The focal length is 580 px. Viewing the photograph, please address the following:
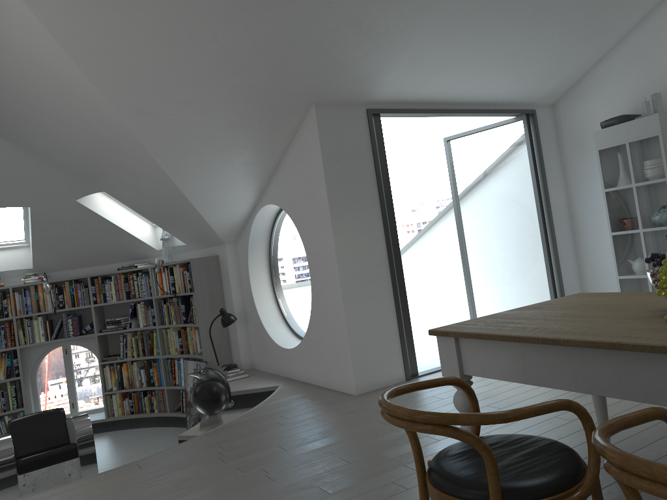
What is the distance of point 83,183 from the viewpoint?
6.36 meters

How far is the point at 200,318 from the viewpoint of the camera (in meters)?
6.71

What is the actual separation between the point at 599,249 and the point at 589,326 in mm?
4455

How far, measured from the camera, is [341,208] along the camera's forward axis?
487 centimetres

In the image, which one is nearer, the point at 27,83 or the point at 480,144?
the point at 27,83

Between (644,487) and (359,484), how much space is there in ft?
6.92

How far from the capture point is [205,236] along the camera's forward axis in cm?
670

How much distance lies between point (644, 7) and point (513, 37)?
135 cm

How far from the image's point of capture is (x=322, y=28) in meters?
4.10

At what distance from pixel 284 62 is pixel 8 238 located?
1789 centimetres

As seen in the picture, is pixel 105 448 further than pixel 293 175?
Yes

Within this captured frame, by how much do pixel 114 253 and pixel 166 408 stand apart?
2143mm

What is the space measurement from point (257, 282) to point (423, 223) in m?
14.7

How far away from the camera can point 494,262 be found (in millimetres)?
26613

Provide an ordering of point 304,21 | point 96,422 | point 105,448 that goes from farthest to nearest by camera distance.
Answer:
point 96,422, point 105,448, point 304,21

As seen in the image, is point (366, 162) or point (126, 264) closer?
point (366, 162)

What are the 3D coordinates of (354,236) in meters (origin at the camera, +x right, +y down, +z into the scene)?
(0.18, 0.03, 4.90)

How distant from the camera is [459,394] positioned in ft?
7.93

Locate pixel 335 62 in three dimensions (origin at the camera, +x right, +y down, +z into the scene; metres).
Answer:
(0.02, -1.32, 4.47)

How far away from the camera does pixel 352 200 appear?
16.2 feet

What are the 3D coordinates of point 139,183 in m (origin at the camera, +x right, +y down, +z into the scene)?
(-1.89, -0.48, 5.63)

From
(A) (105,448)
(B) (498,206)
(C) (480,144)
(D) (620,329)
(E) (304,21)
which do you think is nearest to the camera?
(D) (620,329)

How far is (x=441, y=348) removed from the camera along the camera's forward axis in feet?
8.05
